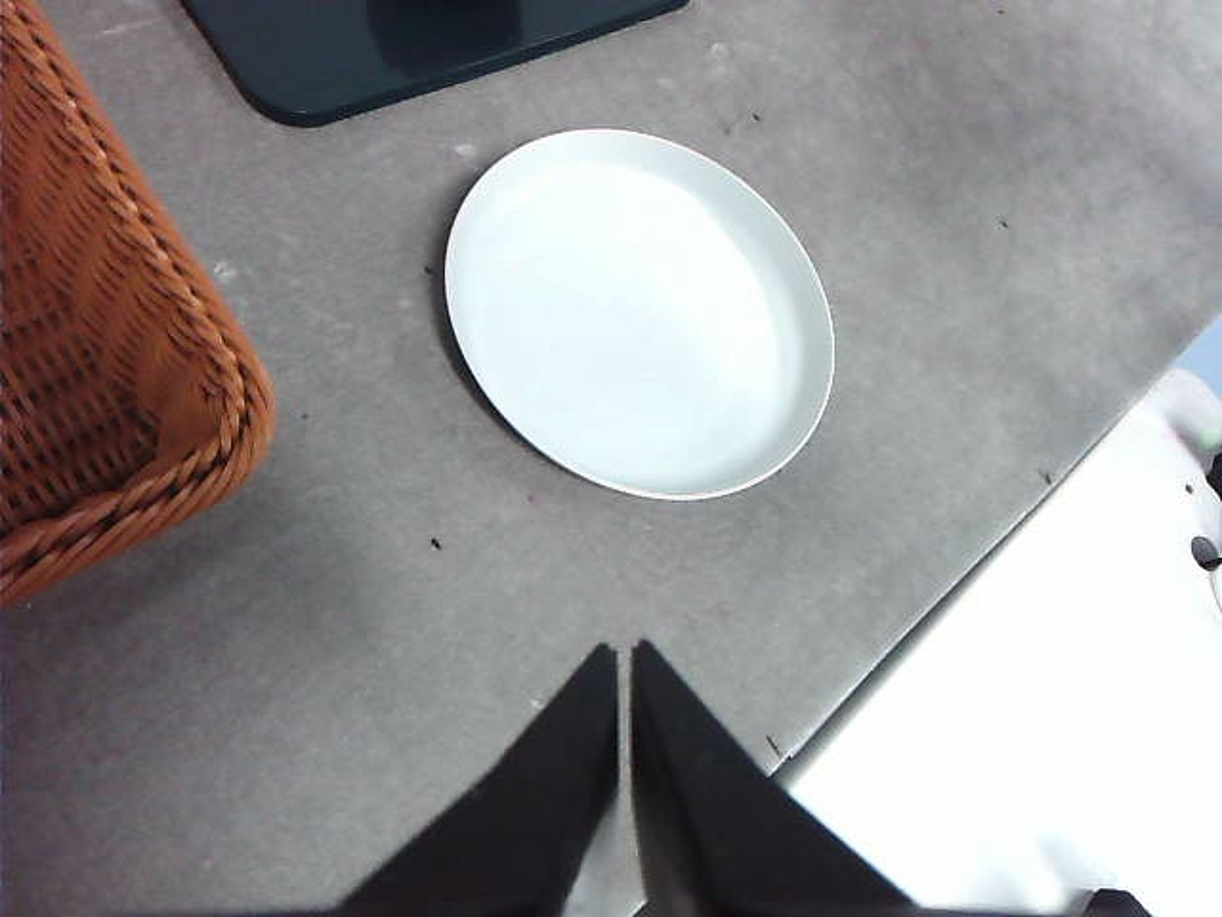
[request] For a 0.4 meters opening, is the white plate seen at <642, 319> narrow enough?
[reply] Yes
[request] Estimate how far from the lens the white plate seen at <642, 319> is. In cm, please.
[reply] ~40.5 centimeters
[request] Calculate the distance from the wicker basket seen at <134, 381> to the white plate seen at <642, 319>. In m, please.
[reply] ~0.209 meters
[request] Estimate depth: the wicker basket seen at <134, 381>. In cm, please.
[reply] ~30.4 centimeters
